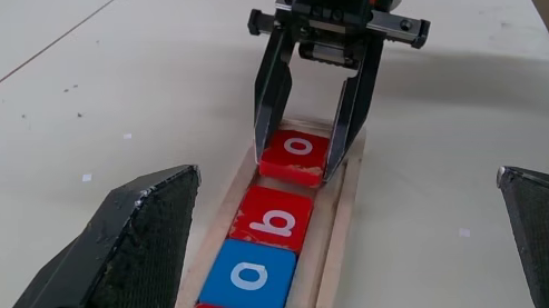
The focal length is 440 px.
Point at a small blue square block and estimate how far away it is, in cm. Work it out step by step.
Pixel: (248, 280)
Edges: (212, 268), (289, 287)
Size in the image = √((289 − 212)² + (287 − 268)²) = 79 px
True size ≈ 3.1 cm
Distance = focal length × true size ÷ size in the image = 440 × 3.1 ÷ 79 = 17.3 cm
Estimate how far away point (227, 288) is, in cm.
16.6
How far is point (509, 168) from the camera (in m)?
0.10
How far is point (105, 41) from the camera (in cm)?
31.9
